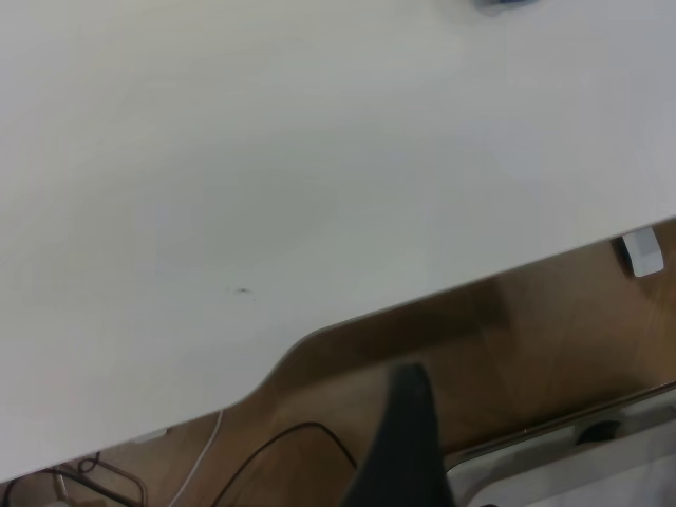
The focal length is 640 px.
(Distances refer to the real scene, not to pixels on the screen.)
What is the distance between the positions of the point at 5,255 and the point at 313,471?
2.674 feet

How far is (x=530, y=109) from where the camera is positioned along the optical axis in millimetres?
410

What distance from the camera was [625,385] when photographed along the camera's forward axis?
3.810 ft

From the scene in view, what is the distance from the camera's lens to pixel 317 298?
0.374 meters

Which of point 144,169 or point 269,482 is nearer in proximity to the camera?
point 144,169

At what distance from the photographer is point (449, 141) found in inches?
15.86

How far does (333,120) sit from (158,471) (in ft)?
2.829

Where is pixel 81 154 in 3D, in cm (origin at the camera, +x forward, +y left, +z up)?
(38.6, 15.6, 6.3)

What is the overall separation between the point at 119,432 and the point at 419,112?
25.6 cm

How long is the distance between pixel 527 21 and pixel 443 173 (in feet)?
0.383

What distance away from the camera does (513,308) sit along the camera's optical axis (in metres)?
1.174

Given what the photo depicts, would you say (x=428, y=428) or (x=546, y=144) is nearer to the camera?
(x=428, y=428)

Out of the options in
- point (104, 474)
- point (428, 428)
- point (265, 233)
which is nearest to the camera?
point (428, 428)

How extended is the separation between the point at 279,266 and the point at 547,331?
2.952 feet

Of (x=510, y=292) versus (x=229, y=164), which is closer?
(x=229, y=164)

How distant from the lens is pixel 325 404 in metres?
1.118

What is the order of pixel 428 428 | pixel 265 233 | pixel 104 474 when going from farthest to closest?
pixel 104 474
pixel 265 233
pixel 428 428

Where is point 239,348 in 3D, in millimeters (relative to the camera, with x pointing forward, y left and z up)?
(363, 59, -49)

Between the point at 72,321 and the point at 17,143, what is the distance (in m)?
0.114

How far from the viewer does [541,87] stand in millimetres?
414

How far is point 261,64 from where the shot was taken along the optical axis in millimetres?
405

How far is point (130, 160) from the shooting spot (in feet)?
1.273

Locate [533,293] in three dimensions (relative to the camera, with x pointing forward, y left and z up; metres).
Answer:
(1.181, -0.343, -0.058)
